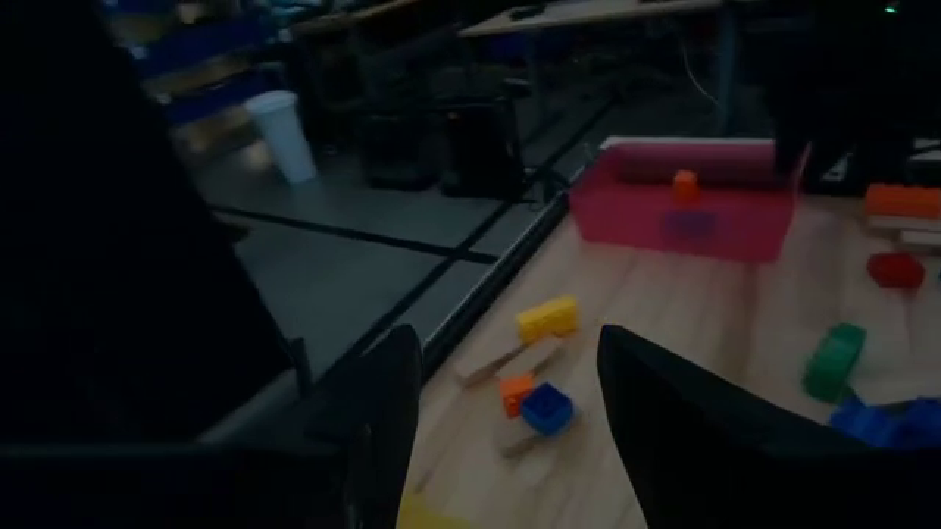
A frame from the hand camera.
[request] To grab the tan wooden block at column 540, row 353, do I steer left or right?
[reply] right
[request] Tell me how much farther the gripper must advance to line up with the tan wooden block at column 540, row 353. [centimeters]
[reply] approx. 32.1 centimeters
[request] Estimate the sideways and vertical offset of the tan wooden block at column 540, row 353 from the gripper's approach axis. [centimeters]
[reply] right 5.5 centimeters; down 18.5 centimeters
